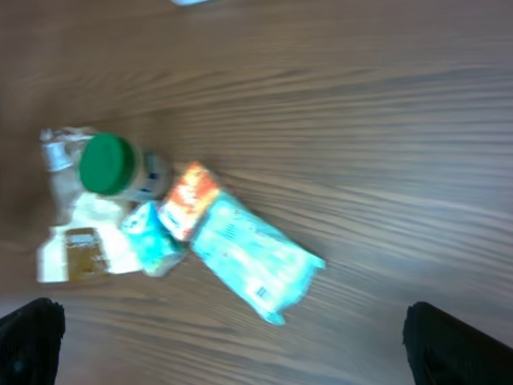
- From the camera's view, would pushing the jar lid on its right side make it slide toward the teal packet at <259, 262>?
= no
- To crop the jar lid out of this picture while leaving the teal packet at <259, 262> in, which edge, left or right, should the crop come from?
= left
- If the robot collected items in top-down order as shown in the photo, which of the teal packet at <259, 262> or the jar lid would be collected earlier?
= the jar lid
